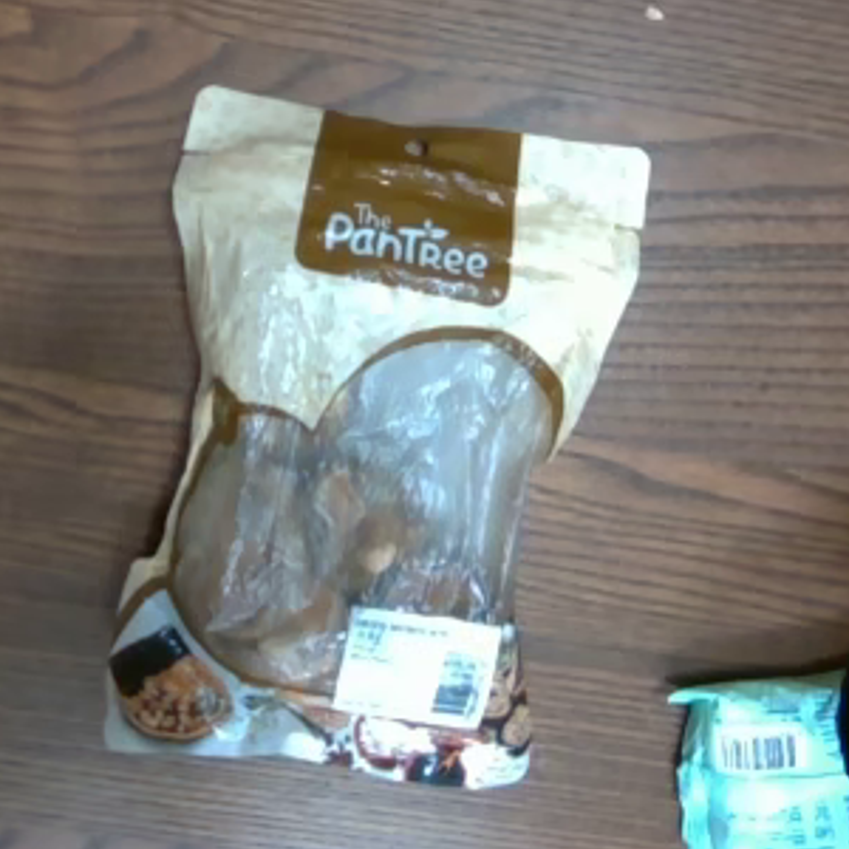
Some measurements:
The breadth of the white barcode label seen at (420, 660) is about 4.9 cm.
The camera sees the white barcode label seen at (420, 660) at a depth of 29.5 cm.
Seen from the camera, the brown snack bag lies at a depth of 29.8 cm.
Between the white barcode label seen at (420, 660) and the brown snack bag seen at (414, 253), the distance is 13.1 cm.
